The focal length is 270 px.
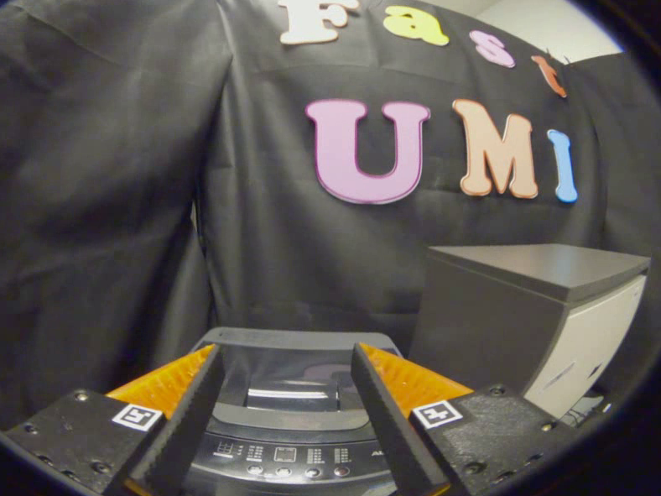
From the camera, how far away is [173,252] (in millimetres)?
488

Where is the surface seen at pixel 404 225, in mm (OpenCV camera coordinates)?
(191, -64, 684)

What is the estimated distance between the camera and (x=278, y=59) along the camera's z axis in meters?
0.590

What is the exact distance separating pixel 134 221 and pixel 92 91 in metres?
0.261

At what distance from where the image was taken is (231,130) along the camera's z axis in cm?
58.2

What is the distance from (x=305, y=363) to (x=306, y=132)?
0.603m

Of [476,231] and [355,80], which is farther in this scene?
[476,231]

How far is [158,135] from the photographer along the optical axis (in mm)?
379

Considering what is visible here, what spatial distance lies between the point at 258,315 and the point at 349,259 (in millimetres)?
298

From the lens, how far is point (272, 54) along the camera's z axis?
0.586m

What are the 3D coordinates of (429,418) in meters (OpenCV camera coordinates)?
(0.034, 0.062, 0.068)

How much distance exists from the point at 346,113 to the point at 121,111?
515mm

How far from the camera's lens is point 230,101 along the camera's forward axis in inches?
22.71

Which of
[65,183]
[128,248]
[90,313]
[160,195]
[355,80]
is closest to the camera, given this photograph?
[65,183]

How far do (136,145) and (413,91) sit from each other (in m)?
0.673

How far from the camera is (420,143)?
0.624m

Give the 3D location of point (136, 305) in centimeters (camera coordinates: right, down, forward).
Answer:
(-31.9, 11.5, 36.7)

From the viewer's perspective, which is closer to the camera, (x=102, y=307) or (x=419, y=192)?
(x=102, y=307)

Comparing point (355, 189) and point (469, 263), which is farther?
point (355, 189)

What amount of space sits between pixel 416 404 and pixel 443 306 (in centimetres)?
33.3

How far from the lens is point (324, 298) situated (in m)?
0.725

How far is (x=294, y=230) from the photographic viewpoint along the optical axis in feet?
2.254

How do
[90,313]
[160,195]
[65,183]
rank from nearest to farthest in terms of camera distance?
[65,183] → [90,313] → [160,195]
